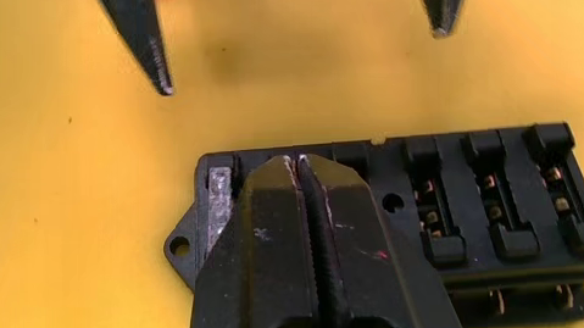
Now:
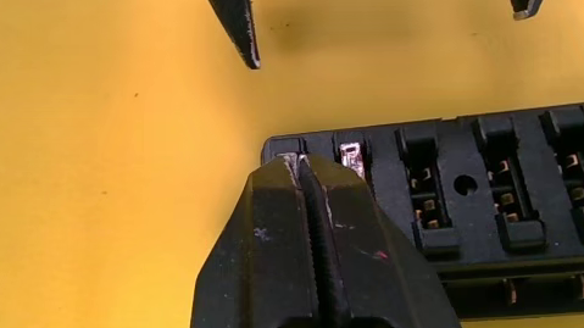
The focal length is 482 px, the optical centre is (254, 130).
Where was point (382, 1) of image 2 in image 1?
[314, 23]
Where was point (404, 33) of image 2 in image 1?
[334, 54]
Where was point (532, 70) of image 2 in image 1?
[458, 86]
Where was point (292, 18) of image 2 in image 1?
[226, 42]
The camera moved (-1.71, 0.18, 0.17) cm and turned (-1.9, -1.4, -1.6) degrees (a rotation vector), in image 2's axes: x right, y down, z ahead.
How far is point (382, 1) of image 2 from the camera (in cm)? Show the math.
Same point in image 1: (314, 23)
Lens distortion: small
Without the rotation = (314, 23) rotated by (1.9, 1.4, 1.6) degrees = (330, 8)
Shift in x = 330 - 382 = -52 px
Pixels from centre = 330 - 254 = 76 px
Depth = (focal length × move right - pixels from centre × move ahead) / shift = (482 × (-1.71) - 76 × 0.17) / (-52) = (-824.22 - 12.92) / (-52) = -837.14 / (-52) = 16.1 cm
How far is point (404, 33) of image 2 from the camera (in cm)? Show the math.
Same point in image 1: (334, 54)
Lens distortion: small
Without the rotation = (334, 54) rotated by (1.9, 1.4, 1.6) degrees = (349, 40)
Shift in x = 349 - 404 = -55 px
Pixels from centre = 349 - 254 = 95 px
Depth = (focal length × move right - pixels from centre × move ahead) / shift = (482 × (-1.71) - 95 × 0.17) / (-55) = (-824.22 - 16.15) / (-55) = -840.37 / (-55) = 15.3 cm
